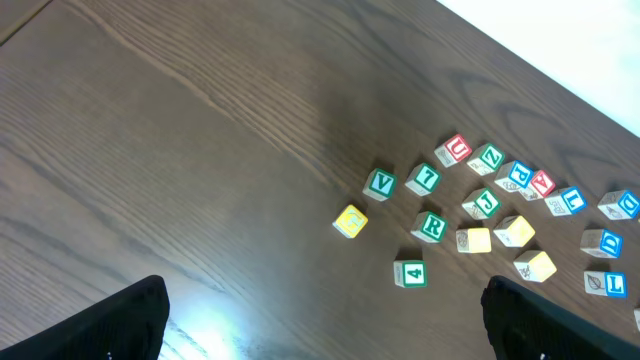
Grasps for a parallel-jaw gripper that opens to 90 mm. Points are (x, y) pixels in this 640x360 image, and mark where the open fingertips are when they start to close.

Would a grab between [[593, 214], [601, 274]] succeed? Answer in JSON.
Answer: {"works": false, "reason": "blocked"}

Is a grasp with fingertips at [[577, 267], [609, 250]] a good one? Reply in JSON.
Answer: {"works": false, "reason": "slips"}

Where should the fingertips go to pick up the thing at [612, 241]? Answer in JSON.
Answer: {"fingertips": [[579, 263], [594, 216]]}

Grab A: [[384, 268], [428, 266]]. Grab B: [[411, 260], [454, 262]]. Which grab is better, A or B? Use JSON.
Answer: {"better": "A", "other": "finger_hits_object"}

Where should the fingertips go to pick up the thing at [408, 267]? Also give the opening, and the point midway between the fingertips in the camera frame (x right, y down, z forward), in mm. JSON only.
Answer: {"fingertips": [[379, 262], [431, 285]], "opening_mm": 74, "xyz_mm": [106, 120, 413]}

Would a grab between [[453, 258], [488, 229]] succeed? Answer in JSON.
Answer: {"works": true}

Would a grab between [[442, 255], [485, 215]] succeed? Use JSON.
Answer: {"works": false, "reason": "blocked"}

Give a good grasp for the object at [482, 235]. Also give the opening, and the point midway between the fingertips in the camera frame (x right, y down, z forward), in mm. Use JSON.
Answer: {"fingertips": [[468, 224], [470, 256]], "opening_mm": 42, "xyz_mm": [197, 81, 433]}

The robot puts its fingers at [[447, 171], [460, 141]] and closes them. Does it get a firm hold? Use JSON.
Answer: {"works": true}

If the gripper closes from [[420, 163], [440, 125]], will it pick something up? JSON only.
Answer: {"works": false, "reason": "slips"}

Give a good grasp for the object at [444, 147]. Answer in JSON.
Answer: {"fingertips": [[431, 134], [465, 172]]}

